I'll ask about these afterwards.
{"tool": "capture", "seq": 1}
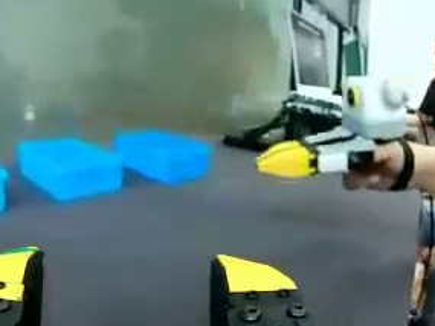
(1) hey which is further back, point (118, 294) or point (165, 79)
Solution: Point (165, 79).
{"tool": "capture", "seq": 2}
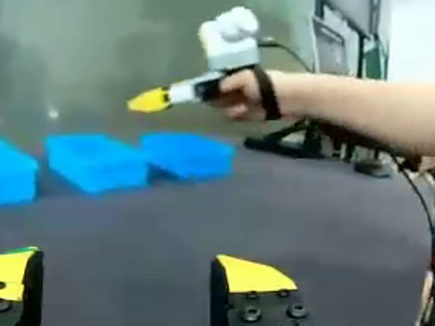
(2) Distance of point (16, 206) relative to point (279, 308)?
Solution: 374mm.
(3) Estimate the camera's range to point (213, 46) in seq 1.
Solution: 1018mm.
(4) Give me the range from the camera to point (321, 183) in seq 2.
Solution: 655mm.
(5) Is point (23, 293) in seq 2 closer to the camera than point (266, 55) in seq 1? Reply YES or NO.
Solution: YES.
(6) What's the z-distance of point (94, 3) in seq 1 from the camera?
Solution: 644mm.
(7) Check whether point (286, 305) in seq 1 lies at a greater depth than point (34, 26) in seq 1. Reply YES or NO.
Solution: NO.
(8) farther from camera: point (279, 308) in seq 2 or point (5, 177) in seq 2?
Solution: Point (5, 177) in seq 2.
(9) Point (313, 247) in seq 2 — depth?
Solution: 371mm.
